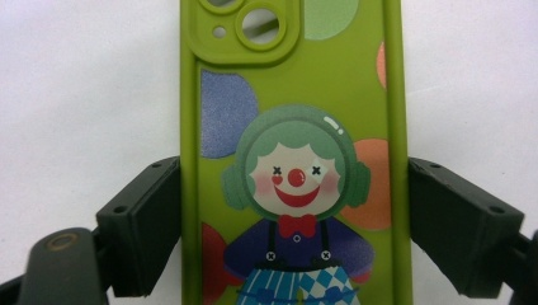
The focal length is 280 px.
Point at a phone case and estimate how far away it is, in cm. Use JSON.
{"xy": [296, 224], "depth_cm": 8.3}
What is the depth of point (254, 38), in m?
0.089
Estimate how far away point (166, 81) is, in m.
0.107
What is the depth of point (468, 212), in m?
0.063
